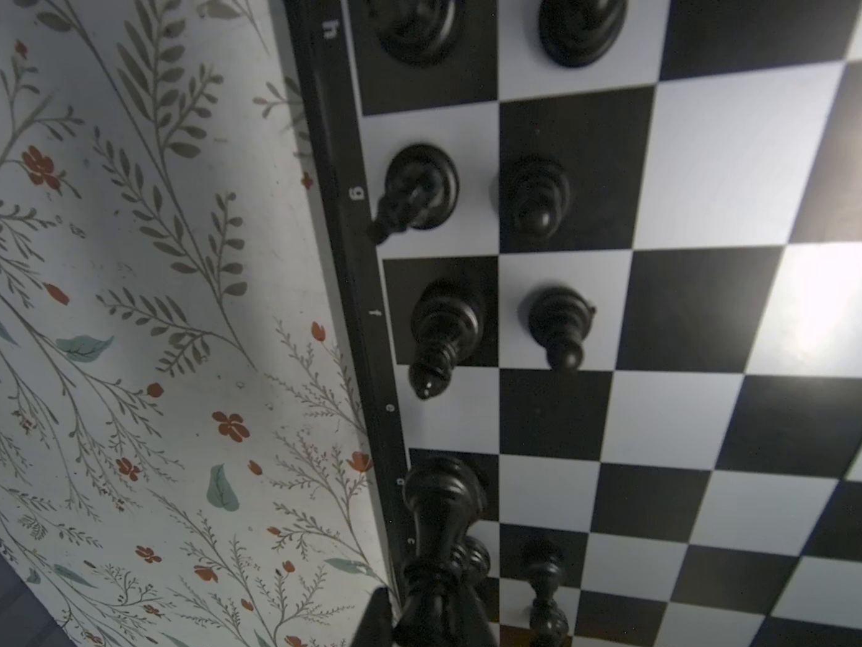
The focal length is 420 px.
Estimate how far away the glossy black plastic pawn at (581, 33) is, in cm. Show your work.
True size ≈ 1.5 cm
Opposite edges: (539, 33), (618, 33)
Size in pixels = 618 - 539 = 79 px
Distance from the camera = focal length · true size / size in pixels = 420 · 1.5 / 79 = 8.0 cm
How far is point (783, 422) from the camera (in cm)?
11.3
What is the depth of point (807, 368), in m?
0.105
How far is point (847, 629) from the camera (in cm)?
14.5
